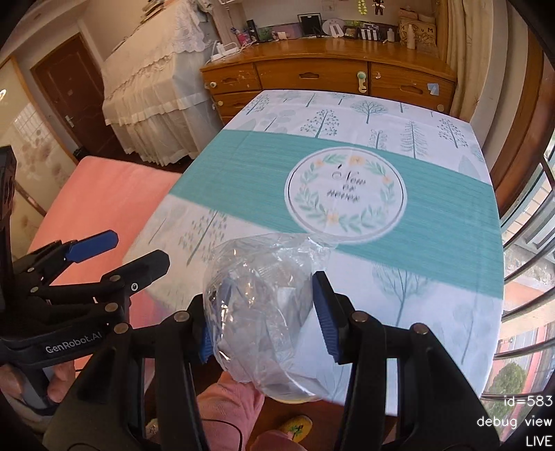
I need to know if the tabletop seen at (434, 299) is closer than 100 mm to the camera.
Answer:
No.
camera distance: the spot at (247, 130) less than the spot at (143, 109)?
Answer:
Yes.
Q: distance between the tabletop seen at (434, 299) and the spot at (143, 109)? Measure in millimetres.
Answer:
Approximately 1768 mm.
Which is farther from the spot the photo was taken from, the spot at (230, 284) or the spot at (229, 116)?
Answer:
The spot at (229, 116) is further.
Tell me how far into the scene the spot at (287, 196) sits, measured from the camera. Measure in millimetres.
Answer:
Roughly 341 mm from the viewpoint.
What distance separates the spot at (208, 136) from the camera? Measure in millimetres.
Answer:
The spot at (208, 136) sits about 1286 mm away.
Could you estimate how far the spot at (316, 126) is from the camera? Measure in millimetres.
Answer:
Depth: 437 mm.
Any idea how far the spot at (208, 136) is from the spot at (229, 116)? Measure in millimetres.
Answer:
Around 234 mm, point to point.
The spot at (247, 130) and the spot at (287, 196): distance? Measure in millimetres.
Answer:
Just about 249 mm.
